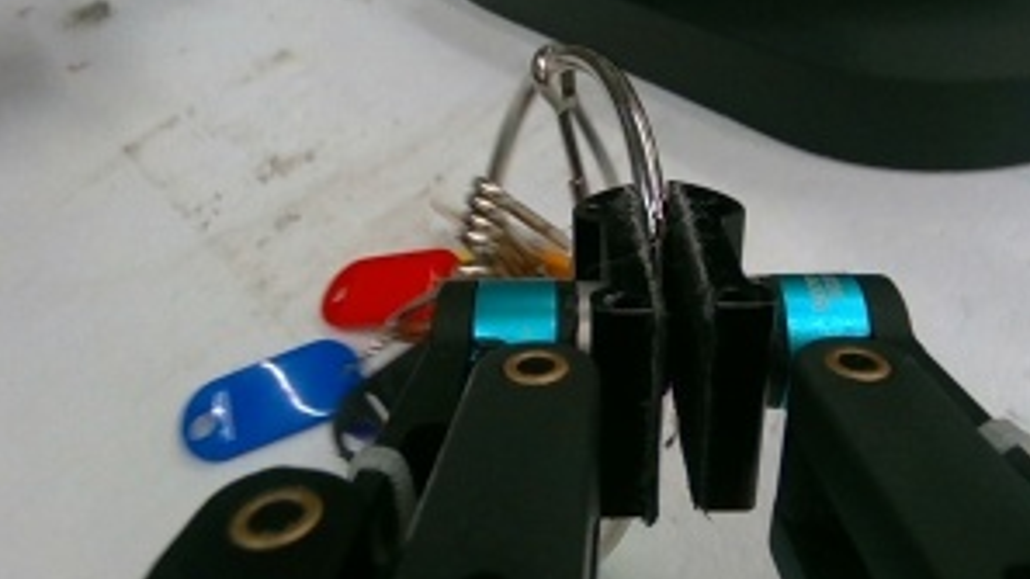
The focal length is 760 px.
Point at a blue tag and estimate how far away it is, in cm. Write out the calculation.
Position in the image: (279, 396)
Edge pixels: (181, 434), (359, 366)
Size in the image = √((359 − 181)² + (434 − 366)²) = 191 px
Actual size ≈ 4.8 cm
Distance from the camera = focal length × actual size / size in the image = 760 × 4.8 / 191 = 19.1 cm
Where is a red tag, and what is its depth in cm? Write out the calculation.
Position in the image: (379, 282)
Edge pixels: (327, 321), (426, 251)
Size in the image = √((426 − 327)² + (321 − 251)²) = 121 px
Actual size ≈ 3.3 cm
Distance from the camera = focal length × actual size / size in the image = 760 × 3.3 / 121 = 20.7 cm
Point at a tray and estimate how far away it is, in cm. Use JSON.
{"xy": [920, 57], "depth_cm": 23.1}
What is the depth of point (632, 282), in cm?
9.3
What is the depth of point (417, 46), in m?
0.295
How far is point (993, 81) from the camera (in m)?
0.176
